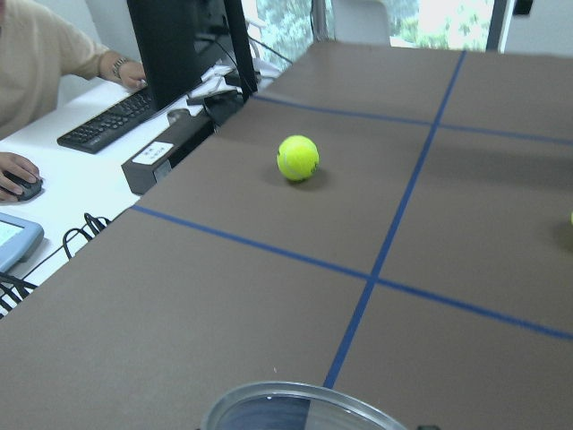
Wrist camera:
**Question:** Which one is more in the foreground, the point at (281, 255) or the point at (86, 398)?
**Answer:** The point at (86, 398).

**Question:** I'd like to know how much farther the point at (543, 91) is than the point at (332, 313) from where the camera is.
**Answer:** 366 millimeters.

**Question:** I'm trying to figure out if the point at (380, 334) or the point at (523, 177) is closer to the camera. Which?
**Answer:** The point at (380, 334).

